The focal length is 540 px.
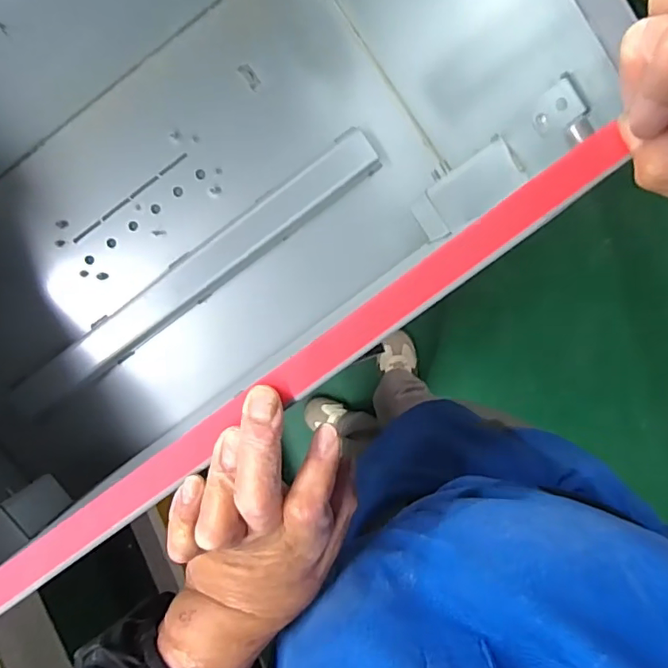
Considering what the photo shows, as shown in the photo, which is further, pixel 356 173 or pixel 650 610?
pixel 356 173

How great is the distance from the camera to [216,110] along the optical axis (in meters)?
0.532

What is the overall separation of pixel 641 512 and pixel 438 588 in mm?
249

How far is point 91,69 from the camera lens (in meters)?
0.488

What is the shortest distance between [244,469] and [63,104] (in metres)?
0.438

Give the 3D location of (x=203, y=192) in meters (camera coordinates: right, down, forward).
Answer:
(-0.126, -0.136, 0.530)

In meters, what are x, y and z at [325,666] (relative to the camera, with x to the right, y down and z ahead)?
(-0.004, 0.163, 0.254)

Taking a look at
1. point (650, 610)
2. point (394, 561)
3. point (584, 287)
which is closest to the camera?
point (650, 610)

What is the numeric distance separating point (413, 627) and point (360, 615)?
28mm

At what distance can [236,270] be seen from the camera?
53.6 centimetres

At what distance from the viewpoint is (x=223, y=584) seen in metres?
0.270

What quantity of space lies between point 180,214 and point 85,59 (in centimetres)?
14.5

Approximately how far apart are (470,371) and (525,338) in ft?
0.460

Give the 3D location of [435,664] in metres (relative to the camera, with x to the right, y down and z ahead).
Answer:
(0.044, 0.145, 0.227)

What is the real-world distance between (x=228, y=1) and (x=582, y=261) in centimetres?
94.5

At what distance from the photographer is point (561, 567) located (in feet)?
0.776

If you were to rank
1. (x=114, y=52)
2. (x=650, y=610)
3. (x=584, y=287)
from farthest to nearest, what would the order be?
(x=584, y=287)
(x=114, y=52)
(x=650, y=610)

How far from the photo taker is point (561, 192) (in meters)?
0.233

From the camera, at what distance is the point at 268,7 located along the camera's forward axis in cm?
52.5

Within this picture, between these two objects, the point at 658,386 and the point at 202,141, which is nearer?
the point at 202,141

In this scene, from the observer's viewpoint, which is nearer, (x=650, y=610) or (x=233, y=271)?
(x=650, y=610)

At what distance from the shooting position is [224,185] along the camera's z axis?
0.535m

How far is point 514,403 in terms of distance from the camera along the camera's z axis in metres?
1.225
